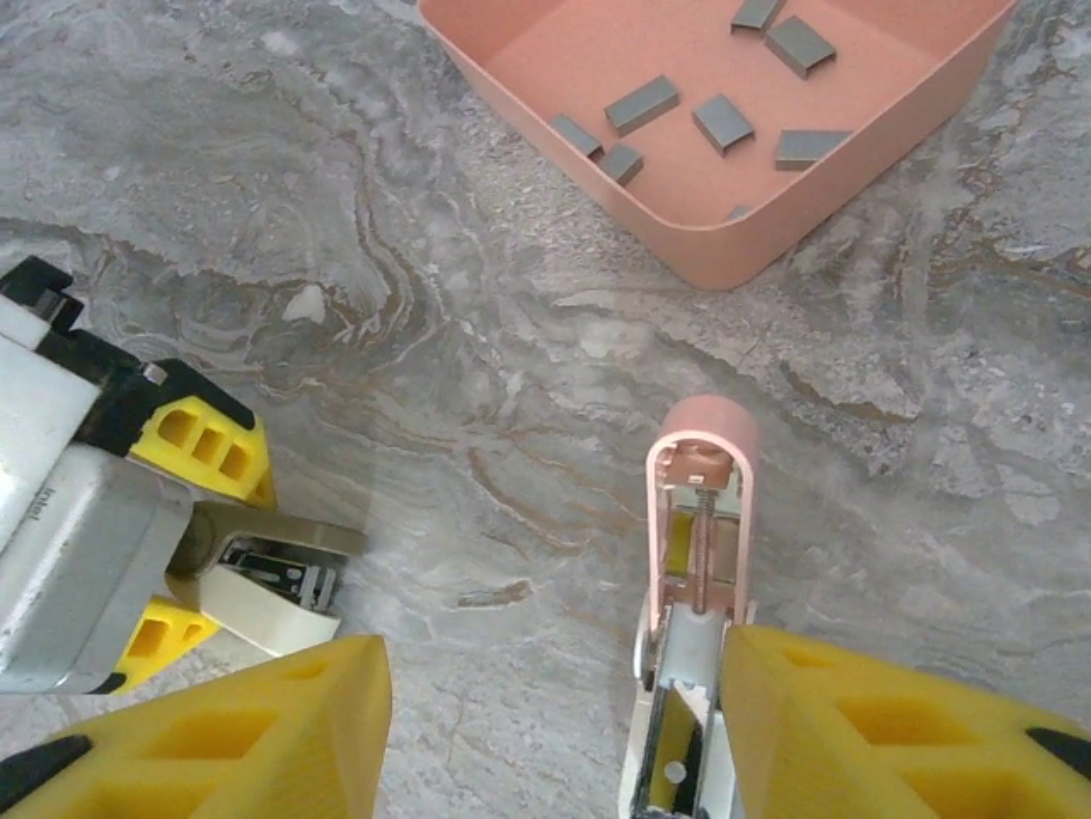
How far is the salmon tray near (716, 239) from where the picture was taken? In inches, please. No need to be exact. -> 7 inches.
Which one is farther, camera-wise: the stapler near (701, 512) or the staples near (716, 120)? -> The staples.
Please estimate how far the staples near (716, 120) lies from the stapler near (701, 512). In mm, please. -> 160 millimeters.
